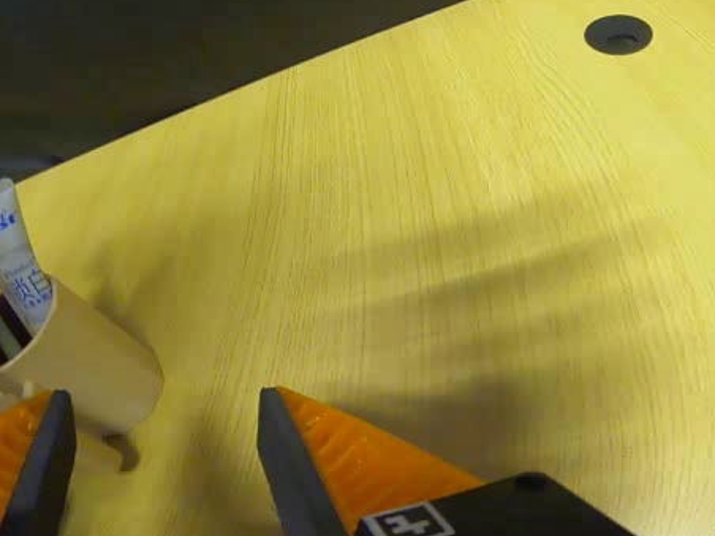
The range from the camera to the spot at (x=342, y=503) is 10.2 cm.
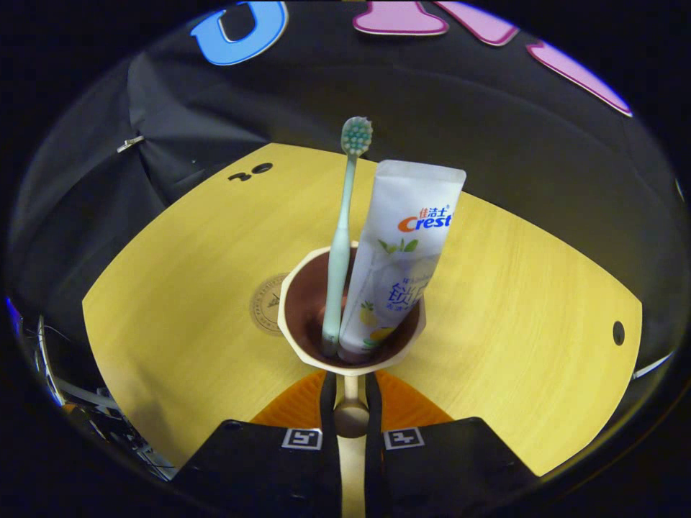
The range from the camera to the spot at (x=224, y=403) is 18.2 cm.
